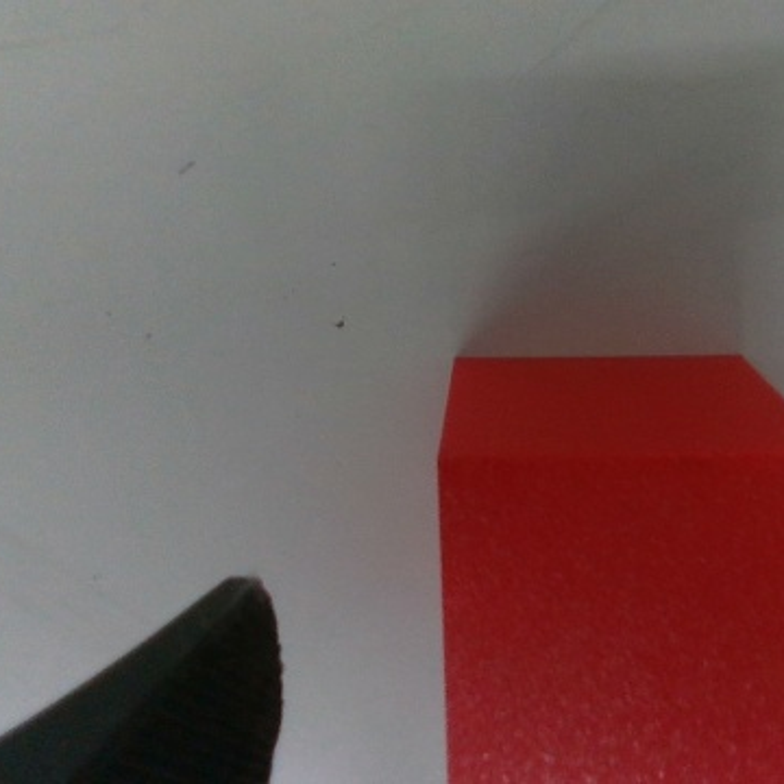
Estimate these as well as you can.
gripper line to the red cube at x=641, y=471, vertical (wrist cam) (cm):
1.8 up
